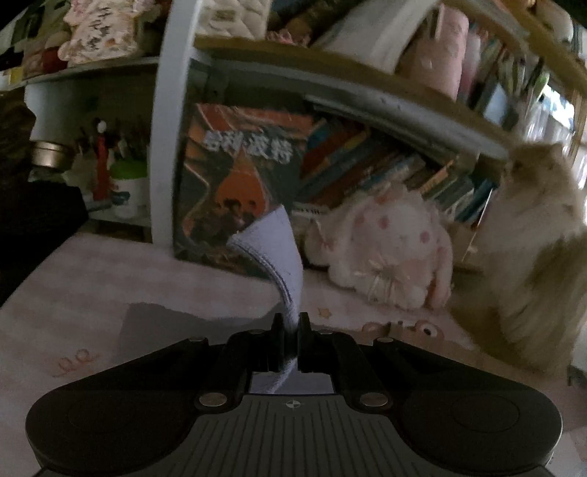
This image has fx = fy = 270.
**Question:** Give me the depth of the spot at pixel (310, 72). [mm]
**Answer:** 360

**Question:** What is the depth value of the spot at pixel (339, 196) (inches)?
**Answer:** 18.5

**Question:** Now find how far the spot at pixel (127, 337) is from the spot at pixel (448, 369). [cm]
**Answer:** 29.1

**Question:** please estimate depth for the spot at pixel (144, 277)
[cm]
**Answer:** 33.1

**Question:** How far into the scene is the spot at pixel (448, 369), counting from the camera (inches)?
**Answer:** 2.6

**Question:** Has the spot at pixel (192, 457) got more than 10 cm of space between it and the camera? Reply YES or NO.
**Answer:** NO

